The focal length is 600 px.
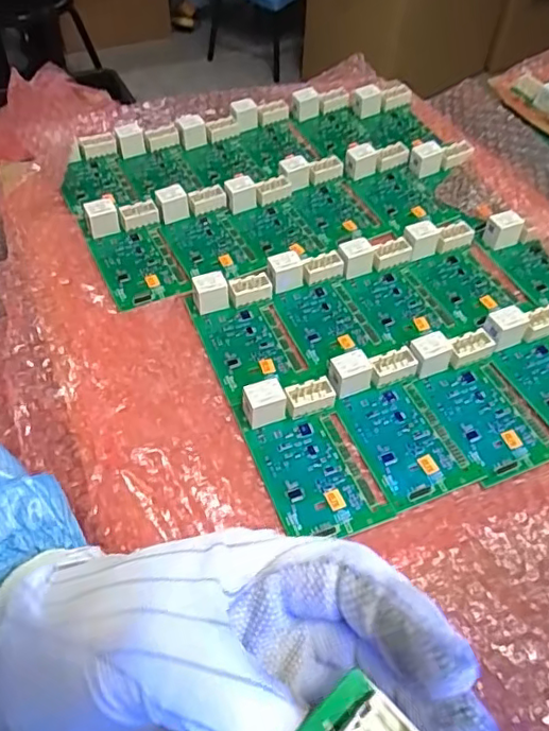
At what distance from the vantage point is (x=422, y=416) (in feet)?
1.221

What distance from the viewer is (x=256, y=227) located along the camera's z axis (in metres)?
0.480

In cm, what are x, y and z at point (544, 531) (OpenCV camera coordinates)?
(14.2, 8.7, 32.7)

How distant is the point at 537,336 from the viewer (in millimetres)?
414

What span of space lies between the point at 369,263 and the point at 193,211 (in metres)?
0.146

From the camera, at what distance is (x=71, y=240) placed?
17.51 inches

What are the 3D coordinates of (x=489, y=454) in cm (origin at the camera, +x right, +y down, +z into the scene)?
(12.6, 5.2, 35.9)

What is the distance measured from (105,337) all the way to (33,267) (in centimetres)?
6.7

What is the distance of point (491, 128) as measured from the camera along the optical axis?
1.942ft

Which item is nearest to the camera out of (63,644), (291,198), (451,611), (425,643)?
(425,643)

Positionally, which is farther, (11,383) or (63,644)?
(11,383)

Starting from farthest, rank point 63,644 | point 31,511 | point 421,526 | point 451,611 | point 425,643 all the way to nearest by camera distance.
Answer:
point 421,526, point 451,611, point 31,511, point 63,644, point 425,643

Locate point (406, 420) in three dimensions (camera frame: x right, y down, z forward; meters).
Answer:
(0.080, 0.033, 0.369)

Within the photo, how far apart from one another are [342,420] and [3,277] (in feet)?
0.786

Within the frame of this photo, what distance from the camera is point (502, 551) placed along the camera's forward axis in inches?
12.51

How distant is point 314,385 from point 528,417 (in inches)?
5.21

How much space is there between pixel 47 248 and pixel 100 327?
0.305 feet

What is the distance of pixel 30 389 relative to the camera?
34.6 cm

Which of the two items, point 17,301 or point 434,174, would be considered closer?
point 17,301

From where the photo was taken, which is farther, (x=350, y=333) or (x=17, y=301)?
(x=350, y=333)

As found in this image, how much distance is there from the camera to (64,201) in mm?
487

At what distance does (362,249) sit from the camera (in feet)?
1.435
